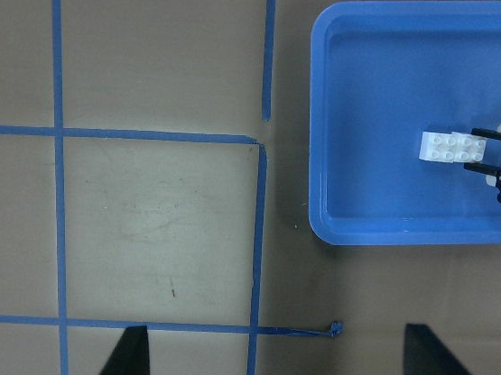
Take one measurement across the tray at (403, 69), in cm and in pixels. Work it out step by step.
Physical size ≈ 26.4 cm
Edges: (420, 2), (420, 243)
Apparent size = 243 - 2 = 241 px
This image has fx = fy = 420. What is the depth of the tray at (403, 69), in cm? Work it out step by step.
Depth = focal length * physical size / apparent size = 420 * 26.4 / 241 = 46.0 cm
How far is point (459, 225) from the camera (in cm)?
49.5
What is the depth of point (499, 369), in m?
0.537
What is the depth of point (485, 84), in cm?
48.0
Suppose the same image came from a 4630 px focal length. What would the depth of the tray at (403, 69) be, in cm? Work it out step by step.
Depth = focal length * physical size / apparent size = 4630 * 26.4 / 241 = 507.2 cm
